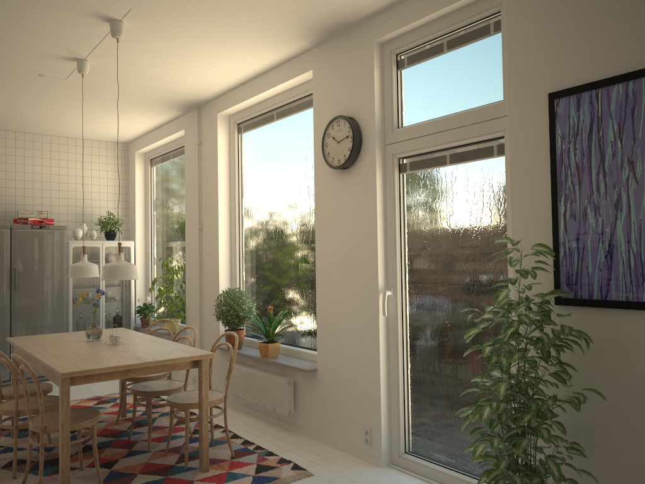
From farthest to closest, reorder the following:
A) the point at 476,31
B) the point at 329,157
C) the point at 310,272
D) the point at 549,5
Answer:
the point at 310,272 > the point at 329,157 > the point at 476,31 > the point at 549,5

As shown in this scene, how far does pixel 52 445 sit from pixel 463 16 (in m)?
3.36

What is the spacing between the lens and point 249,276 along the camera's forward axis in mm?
5240

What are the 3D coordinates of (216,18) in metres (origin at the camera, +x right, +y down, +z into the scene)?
(-0.68, -1.42, 3.61)

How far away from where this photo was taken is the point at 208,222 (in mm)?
5540

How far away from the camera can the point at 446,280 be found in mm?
3301

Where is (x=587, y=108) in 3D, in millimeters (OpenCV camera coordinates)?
(1186, -580, 2496)

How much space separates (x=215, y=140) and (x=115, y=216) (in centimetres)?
258

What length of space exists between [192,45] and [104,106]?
6.53ft

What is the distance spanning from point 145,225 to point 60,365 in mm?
4326

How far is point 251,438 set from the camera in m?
4.17

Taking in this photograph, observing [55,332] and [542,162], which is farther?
[55,332]

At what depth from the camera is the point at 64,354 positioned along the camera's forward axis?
11.6 ft

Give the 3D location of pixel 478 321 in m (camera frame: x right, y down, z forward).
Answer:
(0.72, 0.39, 2.57)

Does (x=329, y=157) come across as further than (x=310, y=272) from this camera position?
No

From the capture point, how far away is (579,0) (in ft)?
8.36

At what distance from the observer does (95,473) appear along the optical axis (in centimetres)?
349

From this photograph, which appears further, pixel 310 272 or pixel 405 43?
pixel 310 272

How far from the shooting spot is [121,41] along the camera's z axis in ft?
13.0

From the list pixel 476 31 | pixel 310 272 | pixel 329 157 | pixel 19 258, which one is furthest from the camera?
pixel 19 258

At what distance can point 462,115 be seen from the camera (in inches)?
125

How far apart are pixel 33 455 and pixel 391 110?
337 cm

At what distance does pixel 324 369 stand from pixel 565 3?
2738mm
